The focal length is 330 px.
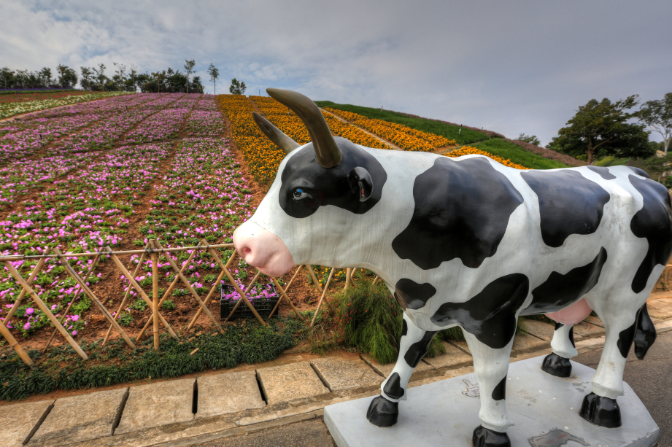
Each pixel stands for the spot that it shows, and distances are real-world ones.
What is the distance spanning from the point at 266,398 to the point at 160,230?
4.73 meters

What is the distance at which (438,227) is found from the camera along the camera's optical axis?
1.56 metres

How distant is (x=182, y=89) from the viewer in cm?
5631

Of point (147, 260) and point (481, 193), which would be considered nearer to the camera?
point (481, 193)

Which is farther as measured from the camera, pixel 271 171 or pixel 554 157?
pixel 554 157

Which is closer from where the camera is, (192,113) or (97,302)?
(97,302)

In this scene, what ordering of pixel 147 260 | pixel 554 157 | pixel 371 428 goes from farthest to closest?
pixel 554 157 > pixel 147 260 > pixel 371 428

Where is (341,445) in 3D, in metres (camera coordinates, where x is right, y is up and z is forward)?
(0.03, -1.53, 2.24)

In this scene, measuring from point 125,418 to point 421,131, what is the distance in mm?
20290

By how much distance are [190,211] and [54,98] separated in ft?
115

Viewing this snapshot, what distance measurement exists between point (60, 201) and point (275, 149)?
268 inches

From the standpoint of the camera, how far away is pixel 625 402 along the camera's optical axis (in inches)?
99.8

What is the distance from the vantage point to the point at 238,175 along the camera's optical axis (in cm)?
1031

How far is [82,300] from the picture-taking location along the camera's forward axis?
435cm

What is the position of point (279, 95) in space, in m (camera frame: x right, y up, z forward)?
(-0.21, 0.48, 1.25)

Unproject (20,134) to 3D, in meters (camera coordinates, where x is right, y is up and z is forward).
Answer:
(-13.83, 3.89, 14.13)

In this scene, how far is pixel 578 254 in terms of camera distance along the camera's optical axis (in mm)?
1806

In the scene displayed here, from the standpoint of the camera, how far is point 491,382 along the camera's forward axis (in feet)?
6.01

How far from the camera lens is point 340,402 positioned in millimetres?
2557

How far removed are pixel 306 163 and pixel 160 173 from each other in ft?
33.3

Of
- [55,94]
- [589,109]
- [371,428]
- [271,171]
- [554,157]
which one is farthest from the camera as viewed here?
[55,94]

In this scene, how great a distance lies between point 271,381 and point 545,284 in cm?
249

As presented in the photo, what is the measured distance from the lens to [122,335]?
3.48m
